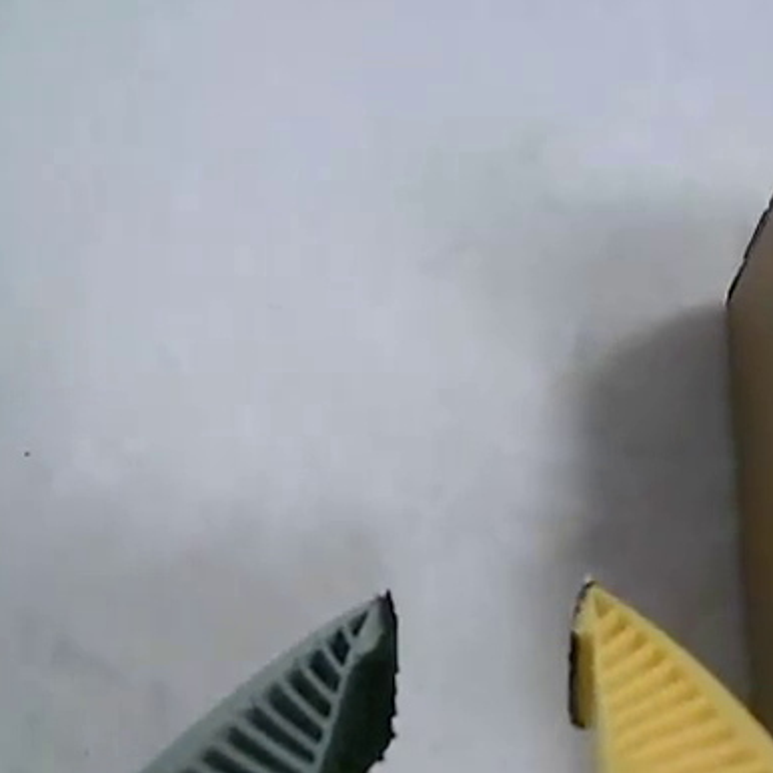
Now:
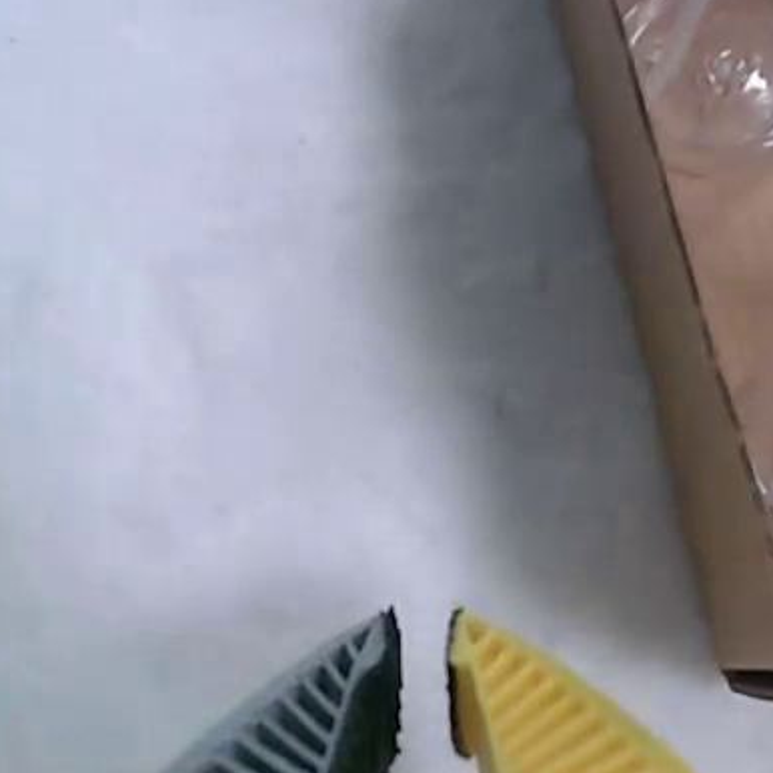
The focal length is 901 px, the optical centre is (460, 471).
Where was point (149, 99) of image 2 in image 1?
[363, 382]
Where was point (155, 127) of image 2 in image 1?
[364, 408]
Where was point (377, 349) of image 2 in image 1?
[522, 646]
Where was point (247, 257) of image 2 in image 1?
[423, 539]
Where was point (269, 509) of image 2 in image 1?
out of view
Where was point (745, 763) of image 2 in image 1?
out of view
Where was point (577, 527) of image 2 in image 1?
out of view
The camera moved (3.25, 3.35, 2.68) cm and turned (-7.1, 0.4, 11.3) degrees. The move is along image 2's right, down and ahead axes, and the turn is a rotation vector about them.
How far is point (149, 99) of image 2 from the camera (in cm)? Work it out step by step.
Match in image 1: (363, 382)
Lens distortion: small
Without the rotation = (363, 382) rotated by (7.1, -0.4, -11.3) degrees = (328, 290)
Parallax in y = 290 - 99 = 191 px
Pixels from centre = 290 - 471 = -181 px
Depth = (focal length * move down - pixels from centre * move ahead) / parallax = (901 * 3.35 - (-181) * 2.68) / 191 = (3018.35 - (-485.08)) / 191 = 3503.43 / 191 = 18.3 cm
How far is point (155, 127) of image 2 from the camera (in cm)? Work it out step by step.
Match in image 1: (364, 408)
Lens distortion: small
Without the rotation = (364, 408) rotated by (7.1, -0.4, -11.3) degrees = (334, 316)
Parallax in y = 316 - 127 = 189 px
Pixels from centre = 316 - 471 = -155 px
Depth = (focal length * move down - pixels from centre * move ahead) / parallax = (901 * 3.35 - (-155) * 2.68) / 189 = (3018.35 - (-415.4)) / 189 = 3433.75 / 189 = 18.2 cm
